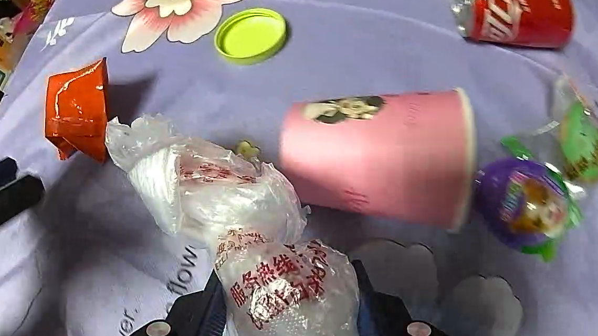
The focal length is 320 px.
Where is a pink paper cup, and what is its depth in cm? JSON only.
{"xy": [377, 155], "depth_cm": 13.2}
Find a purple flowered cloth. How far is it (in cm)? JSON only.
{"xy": [373, 51], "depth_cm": 21.2}
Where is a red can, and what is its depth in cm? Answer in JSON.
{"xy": [514, 8], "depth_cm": 15.5}
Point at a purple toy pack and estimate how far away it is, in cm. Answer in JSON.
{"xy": [530, 208], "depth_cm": 13.5}
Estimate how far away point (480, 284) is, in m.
0.155
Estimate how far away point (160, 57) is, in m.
0.253
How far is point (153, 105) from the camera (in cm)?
23.6
